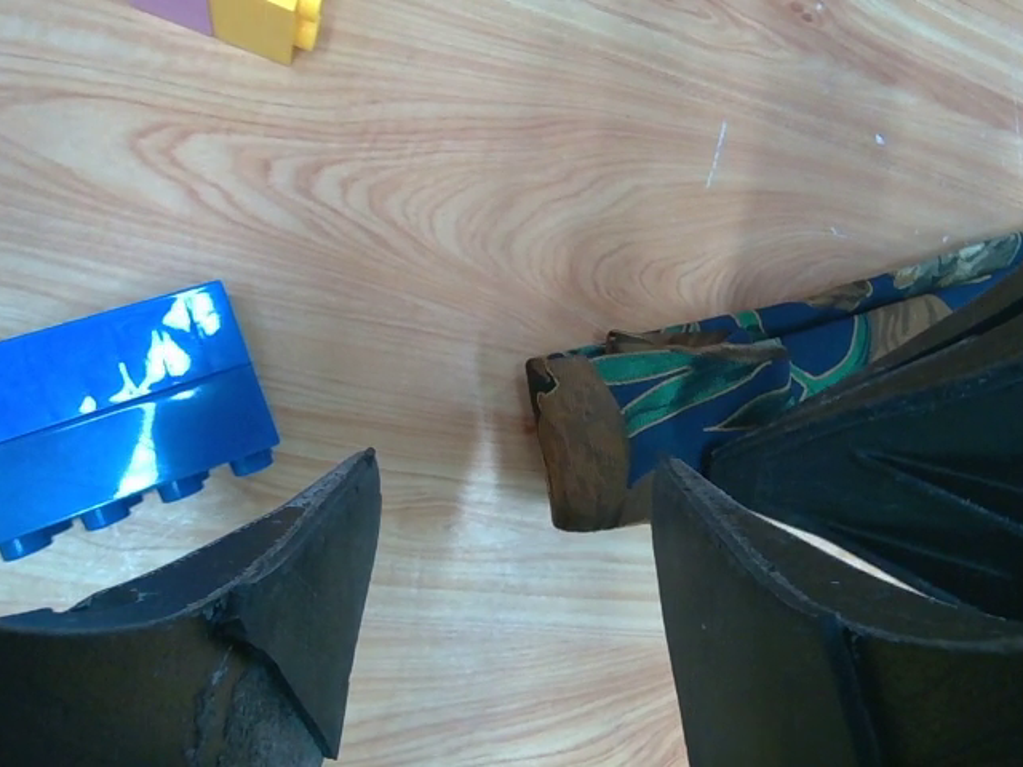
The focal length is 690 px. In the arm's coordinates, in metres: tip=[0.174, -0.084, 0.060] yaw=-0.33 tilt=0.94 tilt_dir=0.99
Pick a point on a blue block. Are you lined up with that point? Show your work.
Blue block: at (72, 416)
Spot straight below the gripper: (454, 449)
Offset right in the image ≈ -0.088 m
Offset up in the image ≈ 0.010 m
Image right, in the arm's axes = (cos(yaw), sin(yaw)) = (cos(-0.33), sin(-0.33)) = (0.946, -0.324)
Image up, in the arm's axes = (-sin(yaw), cos(yaw)) = (0.324, 0.946)
Move = offset right * image right + offset up * image up = -0.088 * (0.946, -0.324) + 0.010 * (0.324, 0.946) = (-0.080, 0.038) m
Goal = tip + move = (0.174, -0.084) + (-0.080, 0.038) = (0.094, -0.046) m
Length of the move = sqrt((-0.080)^2 + 0.038^2) = 0.089 m
Lined up (within 0.02 m)? 0.089 >= 0.02, so no
